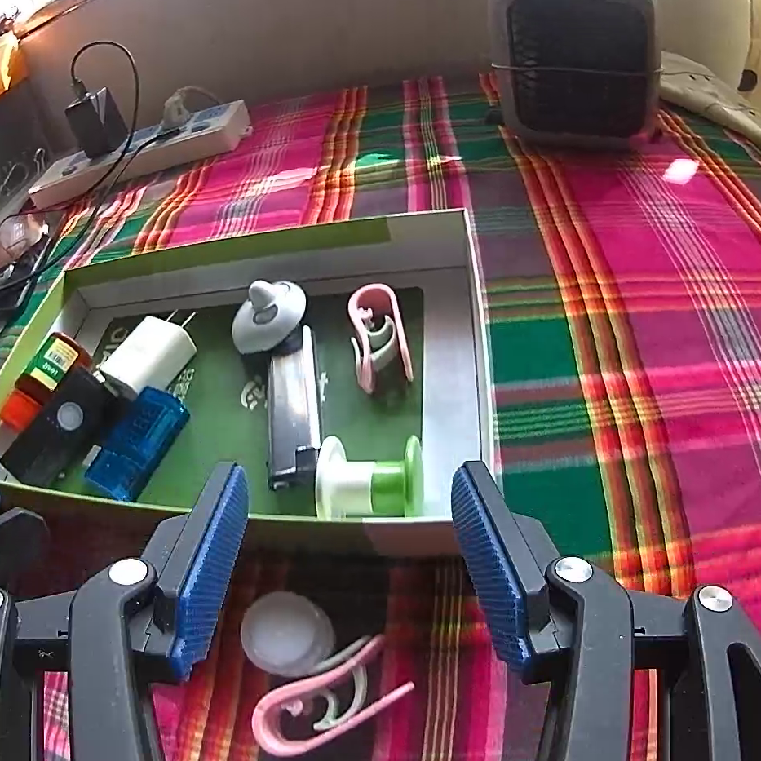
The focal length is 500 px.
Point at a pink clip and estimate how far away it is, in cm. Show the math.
Pixel: (373, 347)
Endpoints: (352, 341), (405, 333)
Apparent size = √((405 - 352)² + (341 - 333)²) = 54 px
True size ≈ 2.2 cm
Distance from the camera = focal length × true size / apparent size = 500 × 2.2 / 54 = 20.4 cm
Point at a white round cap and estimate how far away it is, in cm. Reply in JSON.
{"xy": [287, 634], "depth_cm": 13.3}
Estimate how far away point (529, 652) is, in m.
0.063
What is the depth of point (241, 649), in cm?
14.6
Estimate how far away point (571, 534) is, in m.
0.149
